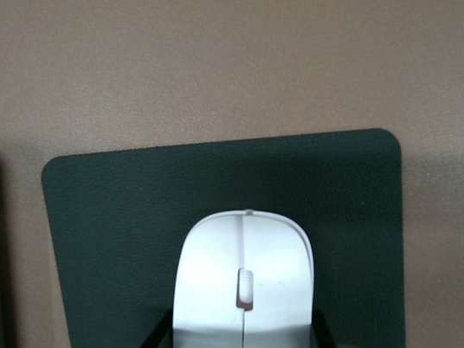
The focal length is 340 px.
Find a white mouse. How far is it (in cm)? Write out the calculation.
Position in the image: (246, 276)
Edge pixels: (173, 312), (311, 312)
Span in pixels = 311 - 173 = 138 px
Actual span ≈ 5.8 cm
Depth = focal length * actual span / span in pixels = 340 * 5.8 / 138 = 14.3 cm
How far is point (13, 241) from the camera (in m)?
0.156
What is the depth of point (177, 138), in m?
0.151
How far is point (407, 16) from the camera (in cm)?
14.4
